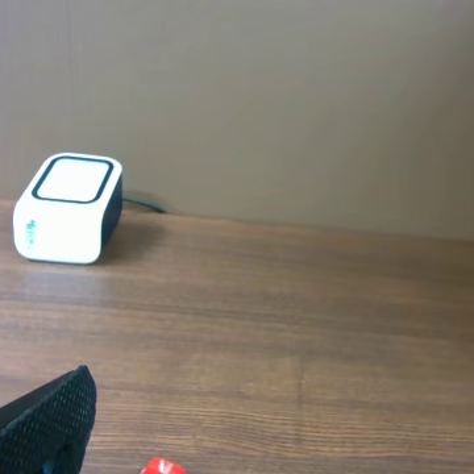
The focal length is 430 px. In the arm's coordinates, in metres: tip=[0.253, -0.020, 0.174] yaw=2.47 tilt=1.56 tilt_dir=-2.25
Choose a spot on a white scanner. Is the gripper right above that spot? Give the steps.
White scanner: at (70, 212)
Spot straight below the gripper: below the image
Offset right in the image ~ -0.229 m
Offset up in the image ~ 0.346 m
Image right, in the arm's axes = (cos(yaw), sin(yaw)) = (cos(2.47), sin(2.47)) = (-0.783, 0.622)
Image up, in the arm's axes = (-sin(yaw), cos(yaw)) = (-0.622, -0.783)
Move = offset right * image right + offset up * image up = -0.229 * (-0.783, 0.622) + 0.346 * (-0.622, -0.783) = (-0.036, -0.413) m
New position = tip + move = (0.253, -0.020) + (-0.036, -0.413) = (0.217, -0.433) m
Length of the move = sqrt((-0.036)**2 + (-0.413)**2) = 0.415 m
Lined up (within 0.02 m)? 0.415 >= 0.02, so no
